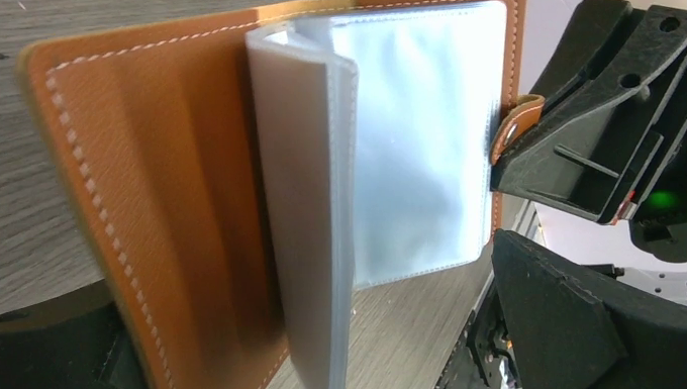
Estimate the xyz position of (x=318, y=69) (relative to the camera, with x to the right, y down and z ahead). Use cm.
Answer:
(-0.4, -2.2, 7.5)

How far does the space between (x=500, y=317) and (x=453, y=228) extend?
1.383ft

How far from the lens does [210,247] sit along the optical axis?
0.09m

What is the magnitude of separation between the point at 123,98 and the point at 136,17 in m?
0.19

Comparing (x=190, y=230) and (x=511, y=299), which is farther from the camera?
(x=511, y=299)

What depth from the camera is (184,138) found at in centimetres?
8.3

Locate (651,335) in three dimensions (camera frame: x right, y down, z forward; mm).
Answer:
(46, 21, 63)

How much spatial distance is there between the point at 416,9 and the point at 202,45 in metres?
0.06

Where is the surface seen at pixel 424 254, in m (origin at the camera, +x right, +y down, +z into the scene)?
(0.029, 0.021, 0.154)

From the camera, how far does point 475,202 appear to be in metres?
0.15

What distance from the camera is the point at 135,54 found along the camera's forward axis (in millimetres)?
72

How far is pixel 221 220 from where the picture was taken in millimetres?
96

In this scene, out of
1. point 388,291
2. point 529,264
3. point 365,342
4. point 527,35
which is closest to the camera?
point 529,264

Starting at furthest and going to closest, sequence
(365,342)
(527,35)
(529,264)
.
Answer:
(527,35), (365,342), (529,264)

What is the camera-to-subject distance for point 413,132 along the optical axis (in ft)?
0.43

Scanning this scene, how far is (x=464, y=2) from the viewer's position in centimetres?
12.2

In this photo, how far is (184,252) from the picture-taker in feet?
0.29

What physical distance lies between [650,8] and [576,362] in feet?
0.59

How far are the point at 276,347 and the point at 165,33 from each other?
83mm

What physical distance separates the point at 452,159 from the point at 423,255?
0.04 meters

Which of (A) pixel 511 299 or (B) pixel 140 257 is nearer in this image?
(B) pixel 140 257

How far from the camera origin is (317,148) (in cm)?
8.3
